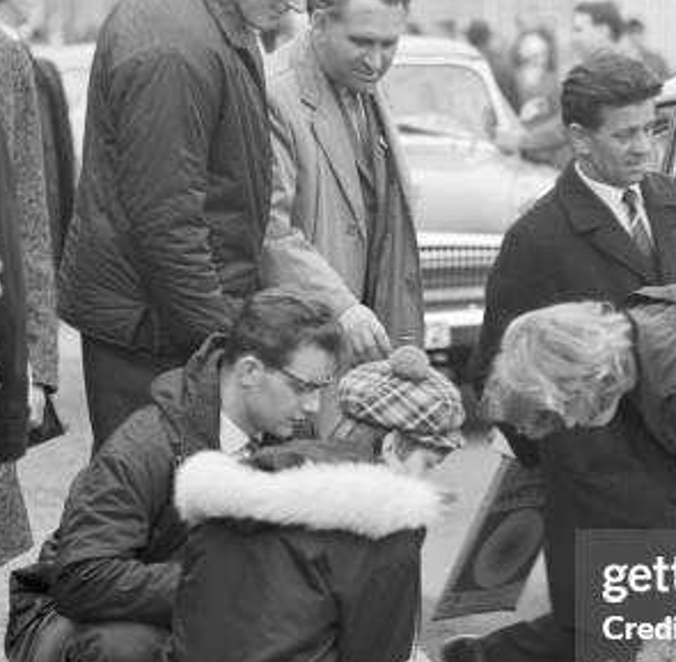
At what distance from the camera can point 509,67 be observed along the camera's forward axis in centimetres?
2178

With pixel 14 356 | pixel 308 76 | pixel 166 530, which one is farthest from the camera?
pixel 308 76

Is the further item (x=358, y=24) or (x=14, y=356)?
(x=358, y=24)

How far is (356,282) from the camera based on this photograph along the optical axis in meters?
6.93

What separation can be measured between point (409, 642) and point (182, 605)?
465mm

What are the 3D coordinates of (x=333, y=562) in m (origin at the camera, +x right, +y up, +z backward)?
(-0.01, -0.46, -5.40)

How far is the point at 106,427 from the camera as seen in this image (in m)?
6.57

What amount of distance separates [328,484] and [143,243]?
1.12 metres

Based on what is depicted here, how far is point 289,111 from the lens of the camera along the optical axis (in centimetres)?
682

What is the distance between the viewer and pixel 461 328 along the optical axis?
13394 millimetres

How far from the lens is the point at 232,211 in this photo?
6.39m

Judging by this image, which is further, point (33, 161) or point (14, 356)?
point (33, 161)

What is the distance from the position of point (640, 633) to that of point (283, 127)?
1.63 m

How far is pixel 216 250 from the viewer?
6387 millimetres

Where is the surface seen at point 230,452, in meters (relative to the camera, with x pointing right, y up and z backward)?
(-0.23, -0.25, -5.70)

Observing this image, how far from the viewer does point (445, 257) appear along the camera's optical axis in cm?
1364

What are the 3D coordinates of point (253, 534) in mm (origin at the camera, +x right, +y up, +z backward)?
(-168, -405, -5405)

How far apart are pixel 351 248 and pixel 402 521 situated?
1612 mm

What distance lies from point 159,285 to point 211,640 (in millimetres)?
1132

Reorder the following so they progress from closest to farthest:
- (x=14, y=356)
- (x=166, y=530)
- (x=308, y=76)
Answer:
1. (x=14, y=356)
2. (x=166, y=530)
3. (x=308, y=76)

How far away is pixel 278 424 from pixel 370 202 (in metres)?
1.39

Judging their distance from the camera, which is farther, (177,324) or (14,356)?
(177,324)

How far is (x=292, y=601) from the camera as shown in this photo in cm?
537
